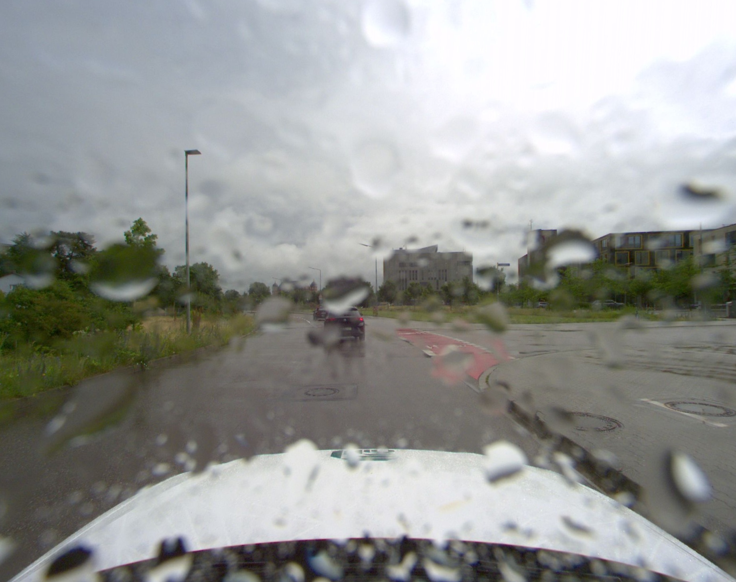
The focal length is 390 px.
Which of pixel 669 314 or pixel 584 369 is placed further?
pixel 669 314

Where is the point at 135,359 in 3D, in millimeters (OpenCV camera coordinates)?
(-6120, 1789, 10011)

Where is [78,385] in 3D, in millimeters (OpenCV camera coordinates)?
(-5816, 1879, 7601)

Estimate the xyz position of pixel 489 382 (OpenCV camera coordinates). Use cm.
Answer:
(227, 169, 733)

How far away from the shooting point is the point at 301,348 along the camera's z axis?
615 inches

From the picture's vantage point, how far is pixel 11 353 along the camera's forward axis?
34.9 feet

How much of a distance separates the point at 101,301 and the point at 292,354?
26.3 feet

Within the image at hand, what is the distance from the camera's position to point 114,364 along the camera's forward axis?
30.1 ft

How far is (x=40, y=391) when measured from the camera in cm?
676

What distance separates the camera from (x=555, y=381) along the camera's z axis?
681 cm

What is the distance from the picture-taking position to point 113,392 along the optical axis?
8.92 metres

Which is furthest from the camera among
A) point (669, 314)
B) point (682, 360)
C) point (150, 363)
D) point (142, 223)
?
point (669, 314)

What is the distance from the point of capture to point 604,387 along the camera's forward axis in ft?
20.5

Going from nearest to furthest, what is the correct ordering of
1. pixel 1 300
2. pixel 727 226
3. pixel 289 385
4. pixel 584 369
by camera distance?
pixel 289 385, pixel 584 369, pixel 1 300, pixel 727 226

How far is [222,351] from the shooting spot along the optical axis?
16.7m

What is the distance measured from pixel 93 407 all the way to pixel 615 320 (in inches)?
1159

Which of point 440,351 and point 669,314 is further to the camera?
point 669,314

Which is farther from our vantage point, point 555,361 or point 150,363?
point 150,363

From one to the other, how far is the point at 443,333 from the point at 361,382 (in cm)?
1330

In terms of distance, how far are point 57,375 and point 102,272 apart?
3027 centimetres

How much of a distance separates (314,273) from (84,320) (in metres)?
64.3

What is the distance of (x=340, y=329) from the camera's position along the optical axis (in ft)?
52.6

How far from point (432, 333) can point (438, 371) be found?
39.4 ft
